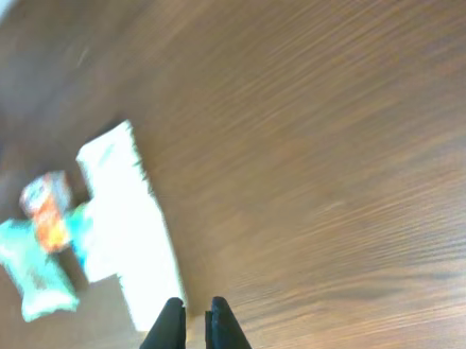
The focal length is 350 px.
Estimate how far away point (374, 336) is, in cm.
28.4
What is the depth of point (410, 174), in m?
0.250
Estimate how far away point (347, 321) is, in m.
0.291
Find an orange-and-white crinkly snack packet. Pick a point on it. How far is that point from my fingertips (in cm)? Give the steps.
Where the fingertips would meet: pixel (191, 316), depth ≈ 9.5 cm
Orange-and-white crinkly snack packet: pixel (45, 195), depth ≈ 37.9 cm
Forward = object depth - fingertip depth = 37.9 - 9.5 = 28.4 cm
Right of the fingertips ≈ -16.2 cm
Down from the fingertips ≈ -2.8 cm
Straight-line distance = √(forward² + right² + down²) = √(28.4² + (-16.2)² + (-2.8)²) = 32.8 cm
